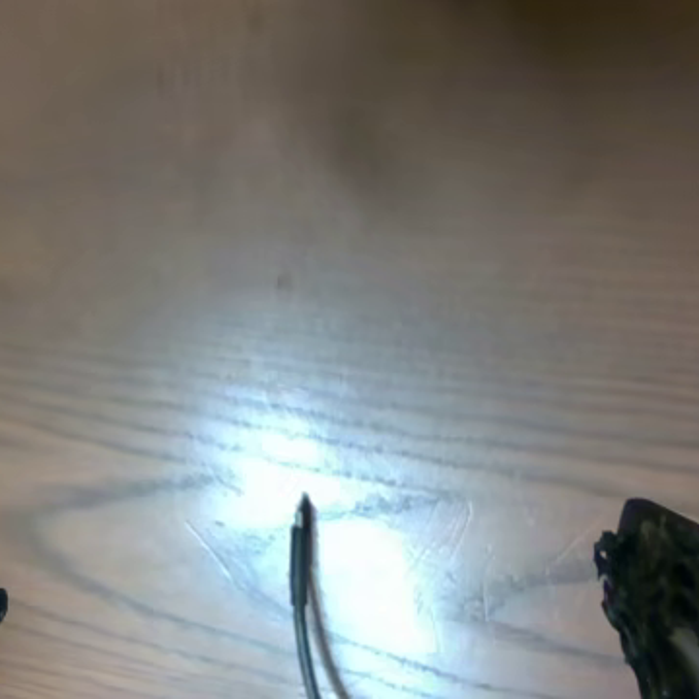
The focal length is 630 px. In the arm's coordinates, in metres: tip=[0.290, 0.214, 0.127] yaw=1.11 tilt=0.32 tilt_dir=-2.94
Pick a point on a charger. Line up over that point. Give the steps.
Charger: at (301, 532)
Going straight down, the gripper lands at: (350, 379)
Error right in the image ~ -0.017 m
Error up in the image ~ -0.062 m
Image right, in the arm's axes = (cos(yaw), sin(yaw)) = (cos(1.11), sin(1.11)) = (0.445, 0.896)
Image up, in the arm's axes = (-sin(yaw), cos(yaw)) = (-0.896, 0.445)
Move = error right * image right + error up * image up = -0.017 * (0.445, 0.896) + (-0.062) * (-0.896, 0.445) = (0.048, -0.043) m
New position = tip + move = (0.290, 0.214) + (0.048, -0.043) = (0.338, 0.171) m
Distance to move = sqrt(0.048**2 + (-0.043)**2) = 0.064 m
Lined up to begin with (within 0.02 m)? 0.064 >= 0.02, so no
